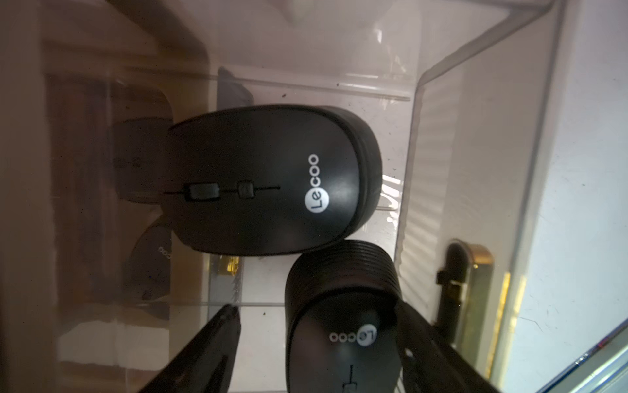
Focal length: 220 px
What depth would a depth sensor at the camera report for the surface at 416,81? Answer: 7.2 in
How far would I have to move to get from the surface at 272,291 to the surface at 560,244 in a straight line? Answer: 10.4 in
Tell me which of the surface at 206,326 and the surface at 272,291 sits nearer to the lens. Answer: the surface at 206,326
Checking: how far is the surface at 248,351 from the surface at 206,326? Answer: 7.1 in
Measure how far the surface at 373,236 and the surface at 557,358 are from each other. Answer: 8.3 in
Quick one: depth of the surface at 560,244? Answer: 7.7 in
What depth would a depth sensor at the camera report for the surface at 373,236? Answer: 8.0 in
